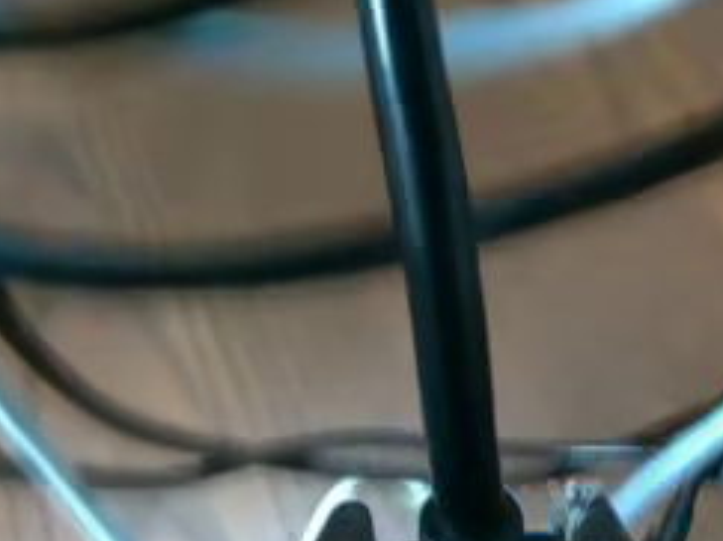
The actual distance between the point at (287, 509) and the point at (540, 480) is close to 88 millimetres.
Looking at the point at (373, 396) and the point at (7, 212), the one further back is the point at (7, 212).
The distance between the camera and the point at (239, 224) comes out to 390 millimetres.
Comparing the point at (287, 509) with the point at (81, 295), the nearer to the camera is the point at (287, 509).
